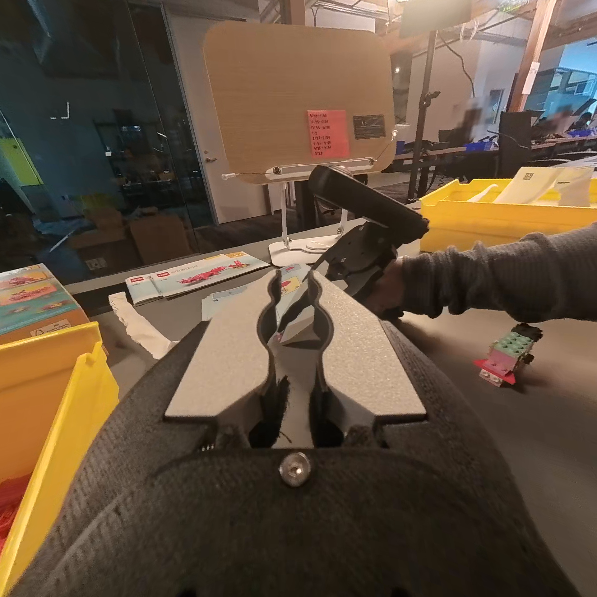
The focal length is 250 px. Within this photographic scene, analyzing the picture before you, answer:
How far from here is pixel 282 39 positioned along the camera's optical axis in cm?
41.2

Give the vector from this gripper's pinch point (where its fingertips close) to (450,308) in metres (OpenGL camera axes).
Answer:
(0.156, -0.025, -0.105)

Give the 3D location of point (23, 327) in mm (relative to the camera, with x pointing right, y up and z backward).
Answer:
(-257, -28, -235)

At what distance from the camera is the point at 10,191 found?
3.317m

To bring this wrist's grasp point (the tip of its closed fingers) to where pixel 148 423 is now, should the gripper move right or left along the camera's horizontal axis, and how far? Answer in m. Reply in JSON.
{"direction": "left", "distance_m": 0.037}

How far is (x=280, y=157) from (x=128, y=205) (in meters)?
4.310

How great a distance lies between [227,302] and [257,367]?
317mm

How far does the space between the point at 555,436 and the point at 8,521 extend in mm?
355

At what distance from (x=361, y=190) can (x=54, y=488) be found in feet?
0.787

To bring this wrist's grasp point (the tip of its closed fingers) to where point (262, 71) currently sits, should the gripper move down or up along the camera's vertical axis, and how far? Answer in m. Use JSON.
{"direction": "up", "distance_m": 0.357}

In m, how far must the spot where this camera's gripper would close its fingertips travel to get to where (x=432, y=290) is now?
0.166

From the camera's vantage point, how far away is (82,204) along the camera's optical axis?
3630 mm

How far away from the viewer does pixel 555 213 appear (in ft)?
1.127

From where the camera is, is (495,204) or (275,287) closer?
(275,287)

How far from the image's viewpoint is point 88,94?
10.512ft

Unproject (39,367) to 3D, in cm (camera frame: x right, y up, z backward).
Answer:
(-15.9, -4.2, -15.4)

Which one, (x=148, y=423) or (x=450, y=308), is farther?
(x=450, y=308)

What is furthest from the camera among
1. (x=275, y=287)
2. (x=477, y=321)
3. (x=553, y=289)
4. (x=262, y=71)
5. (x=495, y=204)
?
(x=262, y=71)

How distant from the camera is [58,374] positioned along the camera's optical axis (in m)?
0.159

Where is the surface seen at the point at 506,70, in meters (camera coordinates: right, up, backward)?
(4.046, 4.427, -4.861)

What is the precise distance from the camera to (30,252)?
3012 mm

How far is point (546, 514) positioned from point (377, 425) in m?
0.171

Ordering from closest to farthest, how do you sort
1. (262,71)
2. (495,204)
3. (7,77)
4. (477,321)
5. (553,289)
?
1. (553,289)
2. (477,321)
3. (495,204)
4. (262,71)
5. (7,77)

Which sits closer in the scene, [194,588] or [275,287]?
[194,588]

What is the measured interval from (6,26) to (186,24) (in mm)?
2032

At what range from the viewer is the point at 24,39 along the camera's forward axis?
2933mm

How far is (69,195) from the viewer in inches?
140.11
